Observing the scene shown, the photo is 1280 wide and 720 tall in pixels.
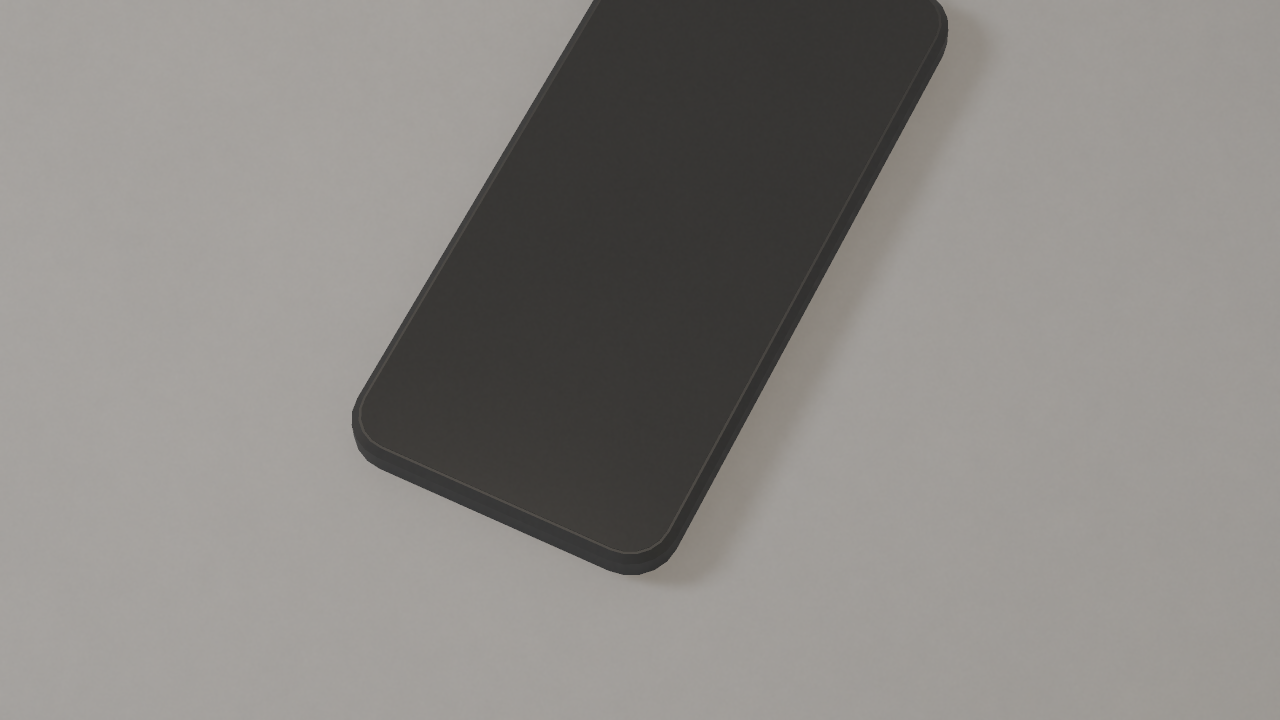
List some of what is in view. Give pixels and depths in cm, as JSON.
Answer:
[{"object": "phone", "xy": [643, 263], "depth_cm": 77.2}]

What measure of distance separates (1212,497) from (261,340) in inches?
7.60

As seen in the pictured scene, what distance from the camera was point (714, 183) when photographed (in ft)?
2.559

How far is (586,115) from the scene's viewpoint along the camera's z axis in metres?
0.788

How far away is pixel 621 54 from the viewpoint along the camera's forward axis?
2.608 ft

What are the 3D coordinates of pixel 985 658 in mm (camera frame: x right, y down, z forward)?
(67, 58, 739)

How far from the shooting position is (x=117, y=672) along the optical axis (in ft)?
2.433

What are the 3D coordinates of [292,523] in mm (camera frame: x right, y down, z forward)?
(-69, 32, 755)

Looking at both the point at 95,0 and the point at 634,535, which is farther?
the point at 95,0

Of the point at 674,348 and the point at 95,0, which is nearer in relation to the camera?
the point at 674,348

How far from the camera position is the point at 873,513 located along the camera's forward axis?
2.473 feet

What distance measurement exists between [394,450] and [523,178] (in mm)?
66

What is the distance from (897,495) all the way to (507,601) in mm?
80

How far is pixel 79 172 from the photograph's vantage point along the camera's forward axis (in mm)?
794

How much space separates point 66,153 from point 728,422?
0.503ft

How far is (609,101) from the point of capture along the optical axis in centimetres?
79.0

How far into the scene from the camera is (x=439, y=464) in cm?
75.2
